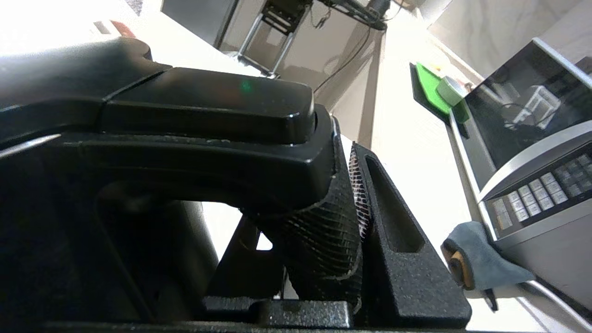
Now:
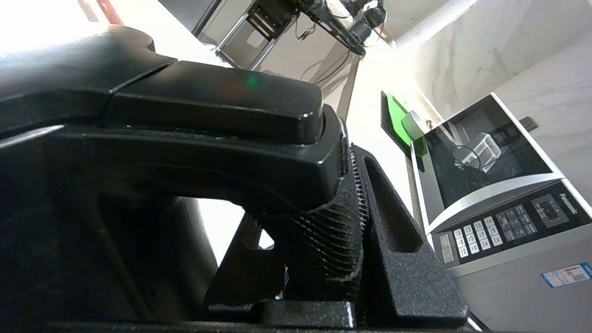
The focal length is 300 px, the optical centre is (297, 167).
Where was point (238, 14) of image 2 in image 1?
[253, 16]
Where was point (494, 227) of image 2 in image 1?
[555, 183]
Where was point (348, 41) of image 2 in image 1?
[366, 18]
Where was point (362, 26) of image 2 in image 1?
[379, 0]
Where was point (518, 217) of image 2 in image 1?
[583, 168]
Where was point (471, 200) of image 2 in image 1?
[523, 158]
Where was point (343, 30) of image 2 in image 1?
[360, 9]
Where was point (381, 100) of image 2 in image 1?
[410, 72]
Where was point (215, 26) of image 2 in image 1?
[235, 33]
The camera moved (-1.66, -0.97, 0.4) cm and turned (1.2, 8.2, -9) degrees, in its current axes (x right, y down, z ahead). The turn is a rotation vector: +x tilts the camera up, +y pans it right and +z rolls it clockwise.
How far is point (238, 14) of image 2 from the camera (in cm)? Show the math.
Match in image 1: (253, 16)
Lens distortion: small
Corrected for the turn = (253, 16) rotated by (-1.2, -8.2, 9) degrees = (233, 12)
Shift in x = 233 - 238 = -5 px, too small to triangulate
Depth ≈ 135.0 cm
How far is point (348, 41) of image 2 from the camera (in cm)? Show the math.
Match in image 1: (366, 18)
Lens distortion: small
Corrected for the turn = (366, 18) rotated by (-1.2, -8.2, 9) degrees = (343, 38)
Shift in x = 343 - 348 = -5 px, too small to triangulate
Depth ≈ 116.0 cm
